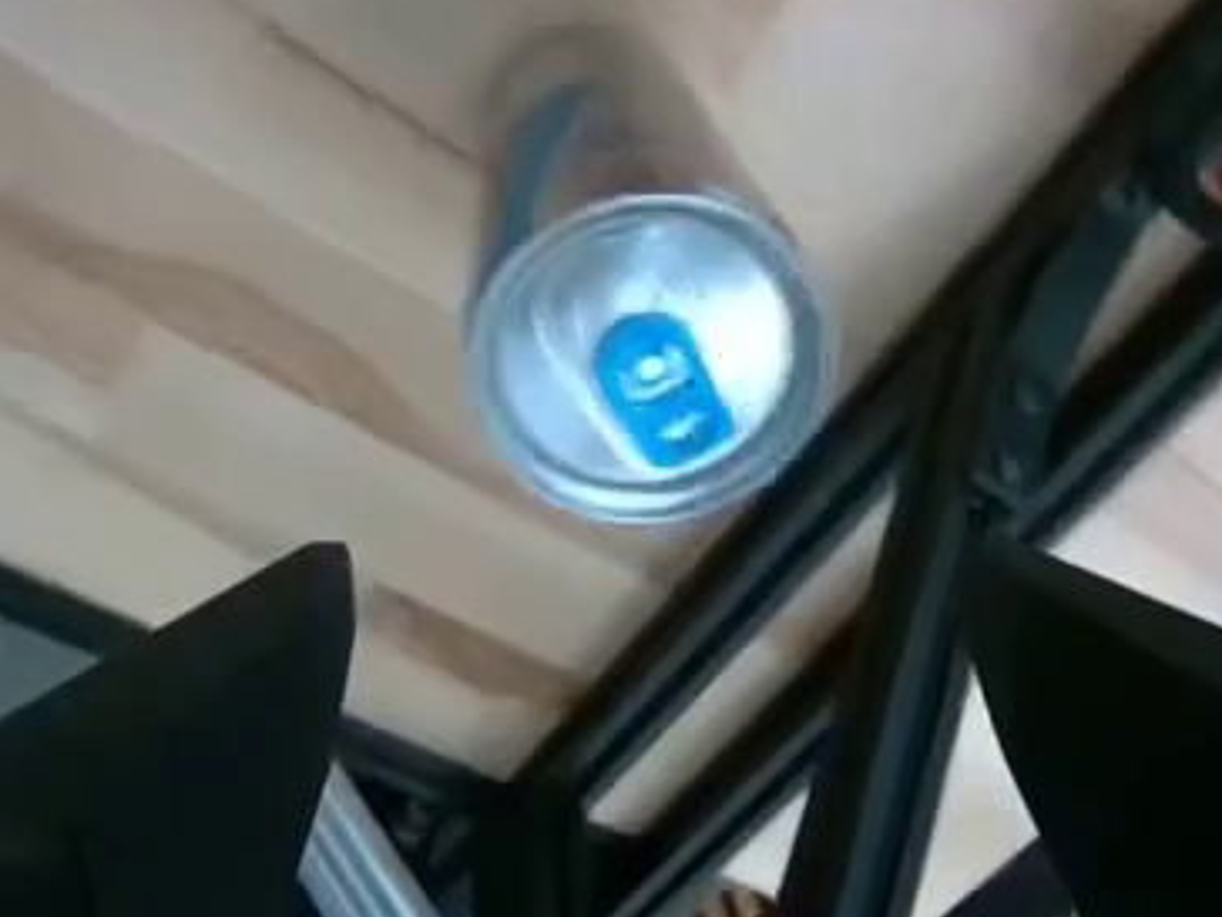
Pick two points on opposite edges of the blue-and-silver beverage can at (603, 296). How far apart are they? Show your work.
Physical size: about 4.7 cm
Edge pixels: (475, 391), (745, 192)
Size in pixels = sqrt((745 - 475)^2 + (391 - 192)^2) = 335 px
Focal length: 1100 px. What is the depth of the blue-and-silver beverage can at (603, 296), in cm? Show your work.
Depth = focal length * physical size / size in pixels = 1100 * 4.7 / 335 = 15.4 cm
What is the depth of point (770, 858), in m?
0.395
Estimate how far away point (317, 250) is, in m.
0.286
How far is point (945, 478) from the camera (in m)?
0.259
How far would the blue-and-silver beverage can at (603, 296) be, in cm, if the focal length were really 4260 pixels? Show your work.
Depth = focal length * physical size / size in pixels = 4260 * 4.7 / 335 = 59.8 cm
